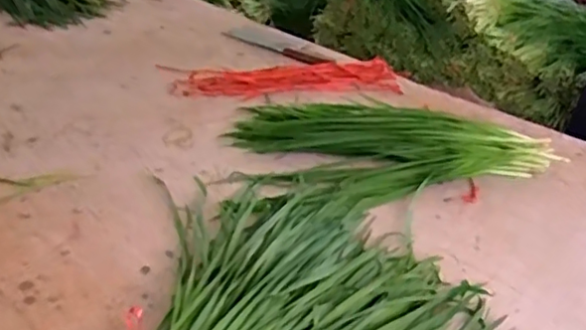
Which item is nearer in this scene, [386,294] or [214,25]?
[386,294]

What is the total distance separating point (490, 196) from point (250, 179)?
32.9cm

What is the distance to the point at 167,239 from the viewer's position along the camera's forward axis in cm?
71.9

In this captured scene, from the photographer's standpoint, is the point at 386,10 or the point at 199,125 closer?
the point at 199,125

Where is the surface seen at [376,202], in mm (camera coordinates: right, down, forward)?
(110, 49, 818)

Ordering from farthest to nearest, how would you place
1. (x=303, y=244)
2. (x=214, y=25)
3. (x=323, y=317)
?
(x=214, y=25) → (x=303, y=244) → (x=323, y=317)

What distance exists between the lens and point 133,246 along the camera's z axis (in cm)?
70.0

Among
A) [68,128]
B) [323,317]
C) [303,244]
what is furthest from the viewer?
[68,128]

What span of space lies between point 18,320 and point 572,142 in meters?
0.847

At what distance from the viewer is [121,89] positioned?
3.302 ft

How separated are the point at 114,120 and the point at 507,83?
0.994m

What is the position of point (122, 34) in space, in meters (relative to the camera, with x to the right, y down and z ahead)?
(-0.338, -0.260, 1.245)

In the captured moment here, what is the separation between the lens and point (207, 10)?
1377 millimetres

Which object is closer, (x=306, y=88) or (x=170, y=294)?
(x=170, y=294)

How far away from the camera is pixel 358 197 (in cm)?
81.6

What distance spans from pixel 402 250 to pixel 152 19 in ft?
2.753

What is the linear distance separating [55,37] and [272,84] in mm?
427

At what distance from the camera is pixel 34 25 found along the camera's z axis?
1245mm

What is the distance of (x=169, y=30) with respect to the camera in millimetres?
1316

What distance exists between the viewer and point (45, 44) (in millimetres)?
1133

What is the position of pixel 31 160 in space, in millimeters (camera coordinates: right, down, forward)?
(-350, -6, 837)

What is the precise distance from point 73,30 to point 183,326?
0.848 metres

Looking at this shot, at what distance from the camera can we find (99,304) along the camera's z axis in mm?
626
